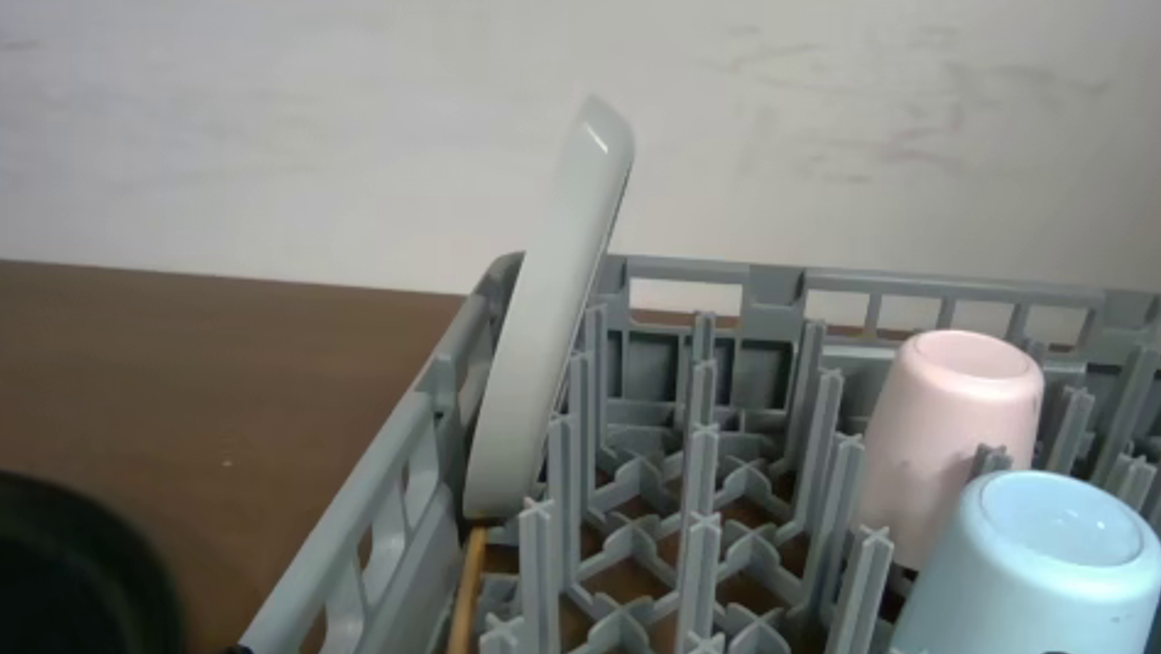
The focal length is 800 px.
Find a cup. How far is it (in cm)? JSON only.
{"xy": [958, 400], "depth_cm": 30.4}
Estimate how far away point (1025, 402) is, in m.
0.306
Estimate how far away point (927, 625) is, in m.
0.243
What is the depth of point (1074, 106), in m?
0.579
